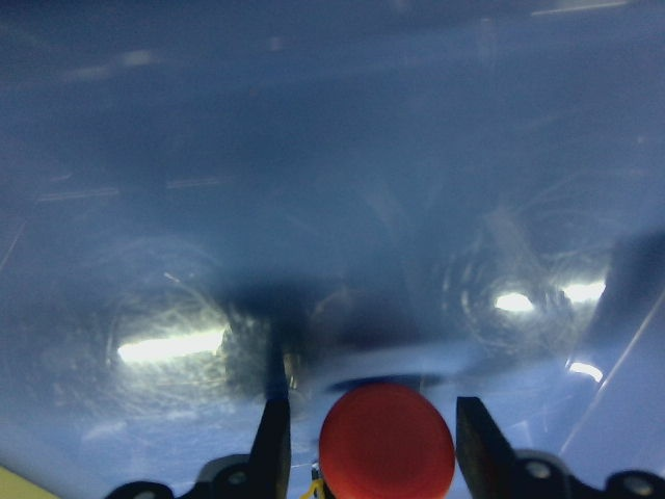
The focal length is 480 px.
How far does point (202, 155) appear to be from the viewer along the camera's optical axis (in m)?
0.087

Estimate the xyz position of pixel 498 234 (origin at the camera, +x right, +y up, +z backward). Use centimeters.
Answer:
(3.8, 0.4, -11.2)

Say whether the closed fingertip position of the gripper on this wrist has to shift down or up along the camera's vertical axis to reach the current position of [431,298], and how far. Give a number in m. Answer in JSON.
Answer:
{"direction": "up", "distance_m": 0.045}

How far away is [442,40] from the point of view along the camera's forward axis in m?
0.078

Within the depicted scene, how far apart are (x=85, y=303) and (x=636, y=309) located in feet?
0.488

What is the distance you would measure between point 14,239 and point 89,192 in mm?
20

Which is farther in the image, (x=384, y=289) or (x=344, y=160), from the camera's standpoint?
(x=384, y=289)

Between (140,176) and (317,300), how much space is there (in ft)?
0.169

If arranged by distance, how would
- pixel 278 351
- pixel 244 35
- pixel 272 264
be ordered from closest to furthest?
1. pixel 244 35
2. pixel 272 264
3. pixel 278 351

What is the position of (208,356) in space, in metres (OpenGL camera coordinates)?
(-0.034, -0.028, -0.130)

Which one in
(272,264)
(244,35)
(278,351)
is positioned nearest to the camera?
(244,35)

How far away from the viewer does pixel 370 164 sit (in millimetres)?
94

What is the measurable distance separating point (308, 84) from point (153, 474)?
159 mm

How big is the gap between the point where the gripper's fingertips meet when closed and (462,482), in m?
0.095

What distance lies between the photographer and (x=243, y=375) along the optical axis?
13.9 cm

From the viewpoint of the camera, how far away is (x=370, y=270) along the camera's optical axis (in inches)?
4.53

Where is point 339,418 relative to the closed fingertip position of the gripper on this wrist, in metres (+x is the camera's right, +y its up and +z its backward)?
(-0.011, 0.010, 0.022)

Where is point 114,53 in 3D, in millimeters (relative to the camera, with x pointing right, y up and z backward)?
(-33, 30, -73)

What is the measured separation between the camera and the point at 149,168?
0.288ft

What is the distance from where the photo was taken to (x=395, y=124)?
8.8cm

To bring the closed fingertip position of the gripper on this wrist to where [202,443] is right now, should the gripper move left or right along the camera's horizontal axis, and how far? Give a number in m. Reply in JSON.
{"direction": "left", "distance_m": 0.058}

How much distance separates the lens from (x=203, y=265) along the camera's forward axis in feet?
0.348

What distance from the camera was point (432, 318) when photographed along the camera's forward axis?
0.132 metres

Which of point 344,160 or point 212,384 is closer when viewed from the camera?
point 344,160

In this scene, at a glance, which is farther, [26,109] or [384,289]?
[384,289]

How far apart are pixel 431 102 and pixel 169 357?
3.63 inches
